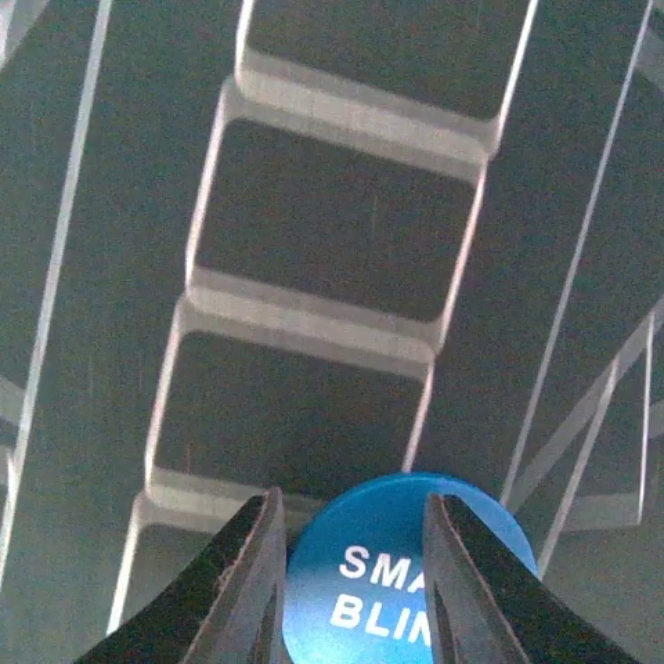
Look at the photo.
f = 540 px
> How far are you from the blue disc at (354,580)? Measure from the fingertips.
11 mm.
